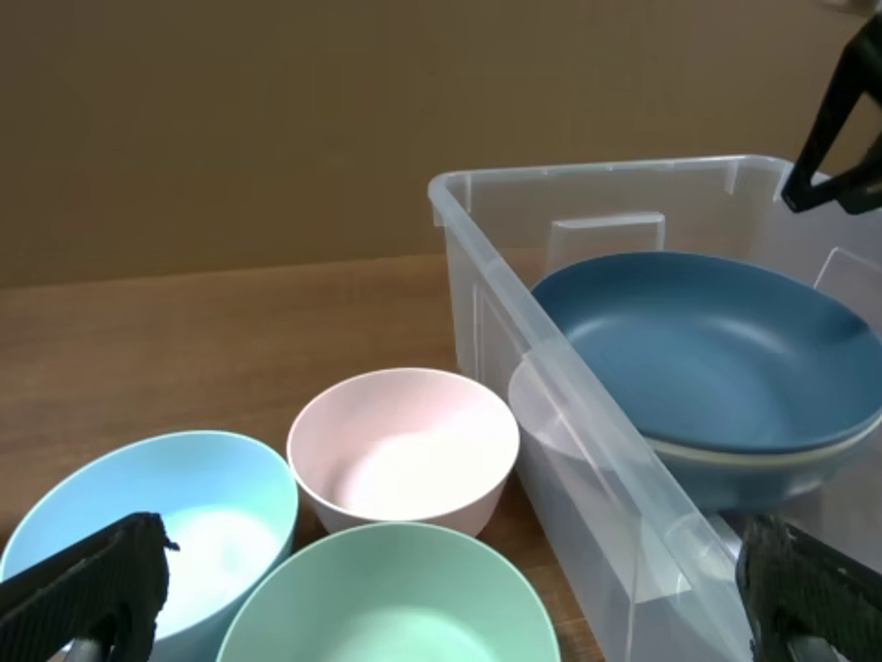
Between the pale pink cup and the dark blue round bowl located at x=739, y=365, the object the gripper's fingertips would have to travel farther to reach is the dark blue round bowl.
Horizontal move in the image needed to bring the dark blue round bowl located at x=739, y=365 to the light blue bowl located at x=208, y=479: left.
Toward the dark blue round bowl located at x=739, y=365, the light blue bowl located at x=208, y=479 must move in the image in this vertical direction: up.
